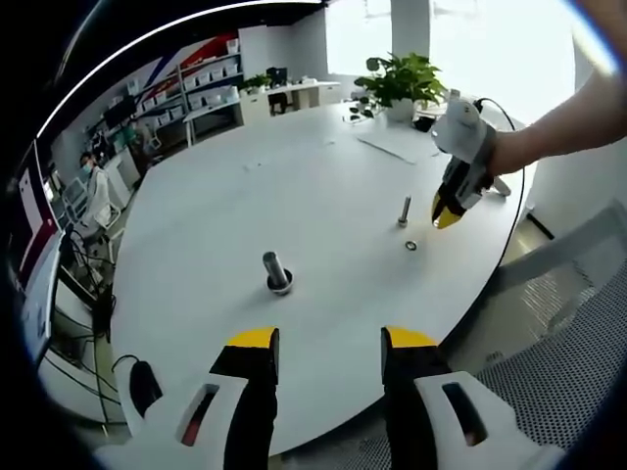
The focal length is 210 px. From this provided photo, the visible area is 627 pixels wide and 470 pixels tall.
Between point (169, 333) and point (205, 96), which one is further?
point (205, 96)

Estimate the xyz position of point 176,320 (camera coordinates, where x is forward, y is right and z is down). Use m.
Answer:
(0.242, -0.235, 0.129)

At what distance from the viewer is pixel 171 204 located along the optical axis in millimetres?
467

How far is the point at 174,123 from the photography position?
3.385 m

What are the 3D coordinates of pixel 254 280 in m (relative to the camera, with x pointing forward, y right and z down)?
(0.293, -0.109, 0.063)

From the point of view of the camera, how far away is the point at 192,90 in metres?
3.222

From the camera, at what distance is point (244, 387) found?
5.7 centimetres

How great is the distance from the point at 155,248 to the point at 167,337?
233 mm

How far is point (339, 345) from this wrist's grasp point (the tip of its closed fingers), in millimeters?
127

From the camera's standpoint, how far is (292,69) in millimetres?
3889

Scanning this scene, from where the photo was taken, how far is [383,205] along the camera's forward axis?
0.395 metres

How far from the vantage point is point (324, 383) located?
192 mm

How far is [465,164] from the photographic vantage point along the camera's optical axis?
0.245 metres

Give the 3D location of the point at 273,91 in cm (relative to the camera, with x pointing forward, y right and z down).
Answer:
(255.1, -82.9, -227.2)

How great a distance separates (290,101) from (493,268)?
4503 millimetres

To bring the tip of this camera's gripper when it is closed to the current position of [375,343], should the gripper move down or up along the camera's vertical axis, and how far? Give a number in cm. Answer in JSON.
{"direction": "down", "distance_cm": 7.6}

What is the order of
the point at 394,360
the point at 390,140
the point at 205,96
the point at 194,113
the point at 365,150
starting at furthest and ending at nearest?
the point at 205,96, the point at 194,113, the point at 390,140, the point at 365,150, the point at 394,360

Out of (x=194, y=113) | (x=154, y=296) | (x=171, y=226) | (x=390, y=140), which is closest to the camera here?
(x=154, y=296)

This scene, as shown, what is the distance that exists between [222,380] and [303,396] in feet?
0.569

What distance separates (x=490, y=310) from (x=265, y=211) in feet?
1.456

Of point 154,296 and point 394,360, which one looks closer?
point 394,360

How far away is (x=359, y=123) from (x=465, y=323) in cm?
83.5

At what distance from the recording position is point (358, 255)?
0.315m

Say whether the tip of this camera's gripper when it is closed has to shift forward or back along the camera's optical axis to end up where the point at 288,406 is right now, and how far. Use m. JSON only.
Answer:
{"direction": "forward", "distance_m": 0.048}

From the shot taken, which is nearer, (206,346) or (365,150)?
(206,346)

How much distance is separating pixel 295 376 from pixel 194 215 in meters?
0.409

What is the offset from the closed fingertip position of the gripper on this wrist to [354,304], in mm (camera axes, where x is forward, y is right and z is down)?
(137, 38, 36)
